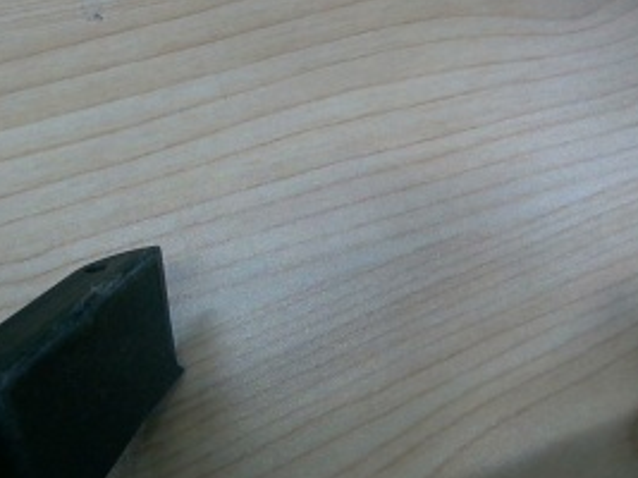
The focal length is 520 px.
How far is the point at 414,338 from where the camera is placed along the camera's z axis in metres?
0.099

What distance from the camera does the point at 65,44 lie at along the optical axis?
14.0 cm

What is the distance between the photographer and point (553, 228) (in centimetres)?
10.6

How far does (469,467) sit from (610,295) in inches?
1.77

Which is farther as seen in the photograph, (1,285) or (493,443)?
(1,285)

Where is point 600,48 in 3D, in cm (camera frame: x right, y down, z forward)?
(7.2, -4.9, 12.6)

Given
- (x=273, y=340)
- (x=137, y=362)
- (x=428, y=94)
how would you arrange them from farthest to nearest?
(x=428, y=94) > (x=273, y=340) > (x=137, y=362)

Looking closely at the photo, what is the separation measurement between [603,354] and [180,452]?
0.081 m

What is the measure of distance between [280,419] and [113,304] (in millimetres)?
39

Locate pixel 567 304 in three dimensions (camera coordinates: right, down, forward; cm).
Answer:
(5.0, 1.3, 9.9)

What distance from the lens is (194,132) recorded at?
12.5cm

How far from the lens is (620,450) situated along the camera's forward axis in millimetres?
87

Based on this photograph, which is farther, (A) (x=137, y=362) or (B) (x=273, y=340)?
(B) (x=273, y=340)

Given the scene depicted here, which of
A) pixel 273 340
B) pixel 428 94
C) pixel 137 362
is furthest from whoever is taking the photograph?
pixel 428 94

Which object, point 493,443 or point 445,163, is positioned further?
point 445,163

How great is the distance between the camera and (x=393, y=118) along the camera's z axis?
12.2cm

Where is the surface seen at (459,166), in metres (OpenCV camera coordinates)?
(0.032, -0.016, 0.115)

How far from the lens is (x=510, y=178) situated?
112mm

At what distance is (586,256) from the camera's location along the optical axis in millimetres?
103

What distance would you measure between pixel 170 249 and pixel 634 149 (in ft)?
0.348

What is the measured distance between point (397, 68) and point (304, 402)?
83 mm

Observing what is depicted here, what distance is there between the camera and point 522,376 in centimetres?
9.4

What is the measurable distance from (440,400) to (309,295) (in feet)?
0.108
